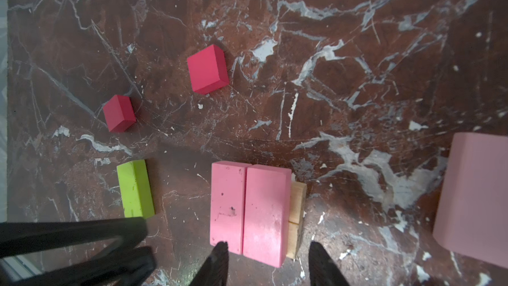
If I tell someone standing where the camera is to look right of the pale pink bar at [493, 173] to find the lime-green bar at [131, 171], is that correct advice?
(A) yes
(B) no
(B)
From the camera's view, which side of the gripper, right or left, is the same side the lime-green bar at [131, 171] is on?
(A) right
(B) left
(B)
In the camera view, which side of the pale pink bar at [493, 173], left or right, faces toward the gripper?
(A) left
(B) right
(A)
